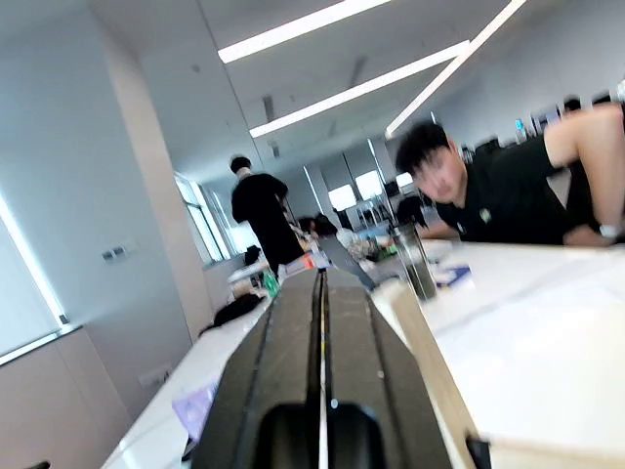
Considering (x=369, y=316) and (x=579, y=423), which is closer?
(x=369, y=316)

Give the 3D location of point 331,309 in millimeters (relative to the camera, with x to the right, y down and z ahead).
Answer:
(3, 12, 69)

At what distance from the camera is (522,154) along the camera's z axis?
831 mm

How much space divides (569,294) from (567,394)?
25.5cm

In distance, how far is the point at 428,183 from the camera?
36.99 inches

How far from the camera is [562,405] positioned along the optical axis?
329mm

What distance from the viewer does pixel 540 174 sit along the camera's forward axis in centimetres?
81.2

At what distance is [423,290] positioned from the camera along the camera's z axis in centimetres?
73.8

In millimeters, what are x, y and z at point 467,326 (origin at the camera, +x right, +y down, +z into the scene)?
(277, 131, 554)

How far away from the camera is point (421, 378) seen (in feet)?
0.18

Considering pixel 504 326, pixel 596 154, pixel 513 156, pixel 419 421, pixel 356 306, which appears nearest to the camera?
pixel 419 421

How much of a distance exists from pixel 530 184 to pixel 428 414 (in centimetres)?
100.5

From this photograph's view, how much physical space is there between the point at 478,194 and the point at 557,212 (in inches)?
8.22

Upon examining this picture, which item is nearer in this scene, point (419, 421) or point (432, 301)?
point (419, 421)

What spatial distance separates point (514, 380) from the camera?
39.1 cm

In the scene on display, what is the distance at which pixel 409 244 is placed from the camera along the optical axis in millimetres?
727

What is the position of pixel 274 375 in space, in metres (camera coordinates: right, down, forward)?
(-0.008, 0.023, 0.057)

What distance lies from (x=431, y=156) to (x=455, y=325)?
0.55 metres

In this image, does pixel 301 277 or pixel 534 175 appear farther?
pixel 534 175

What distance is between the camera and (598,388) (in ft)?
1.08

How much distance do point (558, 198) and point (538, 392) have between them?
0.69m

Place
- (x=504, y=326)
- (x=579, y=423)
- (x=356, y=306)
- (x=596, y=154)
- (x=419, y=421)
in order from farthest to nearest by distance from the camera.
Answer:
(x=596, y=154), (x=504, y=326), (x=579, y=423), (x=356, y=306), (x=419, y=421)

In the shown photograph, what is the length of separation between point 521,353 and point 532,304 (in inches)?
5.97
